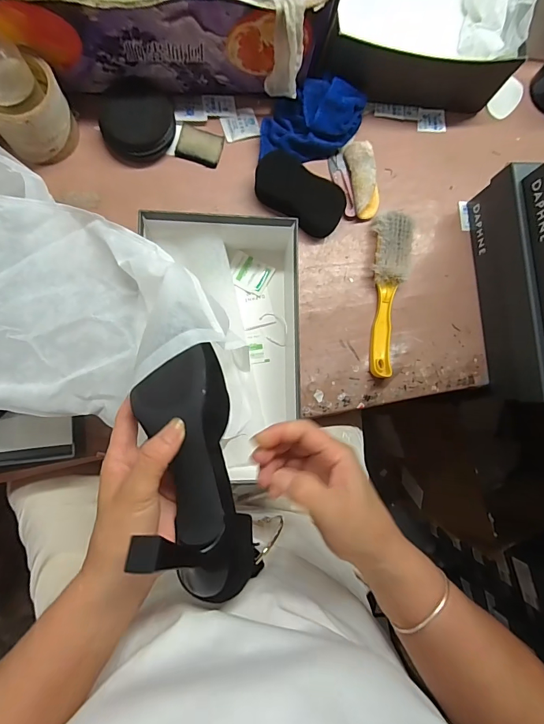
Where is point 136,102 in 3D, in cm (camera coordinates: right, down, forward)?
(-16.4, -31.4, 46.7)

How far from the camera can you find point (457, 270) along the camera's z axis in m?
0.554

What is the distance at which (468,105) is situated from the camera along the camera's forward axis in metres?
0.564

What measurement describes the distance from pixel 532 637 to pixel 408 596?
0.793m

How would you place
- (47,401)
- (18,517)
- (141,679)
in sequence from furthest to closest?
(18,517) → (47,401) → (141,679)

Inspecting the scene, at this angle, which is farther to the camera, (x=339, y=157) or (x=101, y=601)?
(x=339, y=157)

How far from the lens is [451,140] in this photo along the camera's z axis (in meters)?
0.576

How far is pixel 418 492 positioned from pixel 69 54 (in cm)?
113.8

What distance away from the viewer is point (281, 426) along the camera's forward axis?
30.2 centimetres

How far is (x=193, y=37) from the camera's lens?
440mm

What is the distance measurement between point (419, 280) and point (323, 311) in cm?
15.4

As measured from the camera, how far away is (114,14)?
404mm

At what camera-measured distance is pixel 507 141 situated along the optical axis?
58.5 cm

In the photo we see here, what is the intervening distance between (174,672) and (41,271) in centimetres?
37.2

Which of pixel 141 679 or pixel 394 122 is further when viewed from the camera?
pixel 394 122

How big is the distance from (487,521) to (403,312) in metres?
0.571

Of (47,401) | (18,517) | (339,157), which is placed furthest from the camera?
(339,157)

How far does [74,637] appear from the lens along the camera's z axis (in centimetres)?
25.2

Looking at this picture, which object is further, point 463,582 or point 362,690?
point 463,582

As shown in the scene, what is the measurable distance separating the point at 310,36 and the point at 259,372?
409 mm

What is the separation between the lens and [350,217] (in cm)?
53.8

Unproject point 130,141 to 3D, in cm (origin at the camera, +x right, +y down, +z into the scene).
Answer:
(-18.0, -28.0, 48.8)

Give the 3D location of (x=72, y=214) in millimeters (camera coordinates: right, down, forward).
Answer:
(-208, -154, 402)
